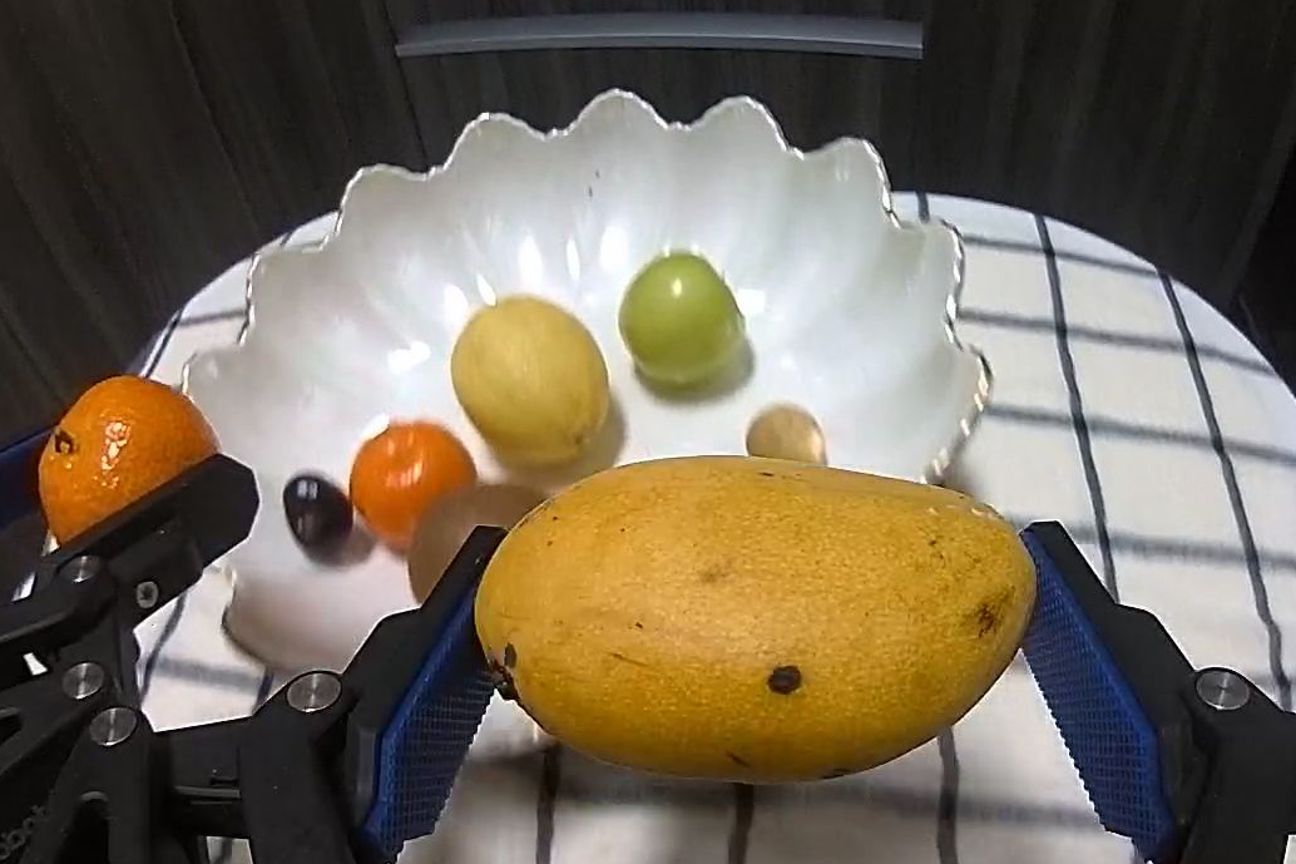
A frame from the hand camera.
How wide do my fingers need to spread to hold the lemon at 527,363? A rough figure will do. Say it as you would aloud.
five centimetres

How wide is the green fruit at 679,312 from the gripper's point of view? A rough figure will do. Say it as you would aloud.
four centimetres

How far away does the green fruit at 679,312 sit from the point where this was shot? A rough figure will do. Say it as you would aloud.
twenty-eight centimetres

